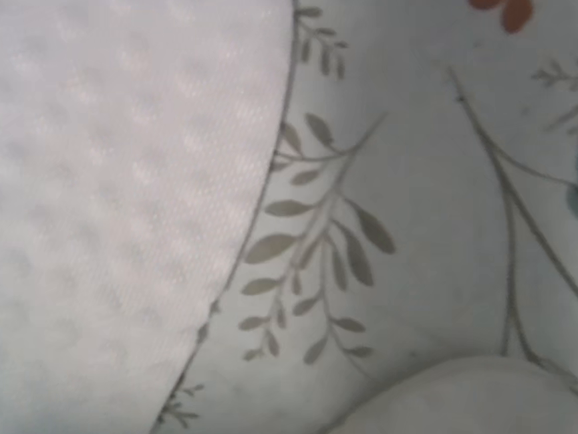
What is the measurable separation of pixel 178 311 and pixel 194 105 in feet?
0.121

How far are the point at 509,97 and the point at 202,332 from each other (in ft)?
0.239

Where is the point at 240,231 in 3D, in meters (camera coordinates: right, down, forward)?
(-0.010, 0.003, 0.087)

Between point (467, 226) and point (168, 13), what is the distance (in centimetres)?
6.9

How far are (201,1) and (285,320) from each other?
59 millimetres

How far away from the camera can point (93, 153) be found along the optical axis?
0.082 meters

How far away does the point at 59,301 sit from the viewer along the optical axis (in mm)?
79

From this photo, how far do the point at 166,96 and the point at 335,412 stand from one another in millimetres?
66

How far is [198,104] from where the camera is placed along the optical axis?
87 millimetres

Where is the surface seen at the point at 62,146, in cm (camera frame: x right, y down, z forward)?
(-4.3, -1.3, 8.2)

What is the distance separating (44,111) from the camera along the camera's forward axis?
8.1 centimetres

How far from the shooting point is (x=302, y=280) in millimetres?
89

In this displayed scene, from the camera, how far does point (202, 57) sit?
0.087 m

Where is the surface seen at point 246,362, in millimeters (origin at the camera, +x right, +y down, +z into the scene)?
(-9, 27, 86)

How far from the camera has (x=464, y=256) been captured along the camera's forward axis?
3.73 inches

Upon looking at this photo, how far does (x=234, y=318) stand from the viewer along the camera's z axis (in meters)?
0.086

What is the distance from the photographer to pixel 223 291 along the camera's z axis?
0.283ft

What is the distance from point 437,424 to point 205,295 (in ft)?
0.169
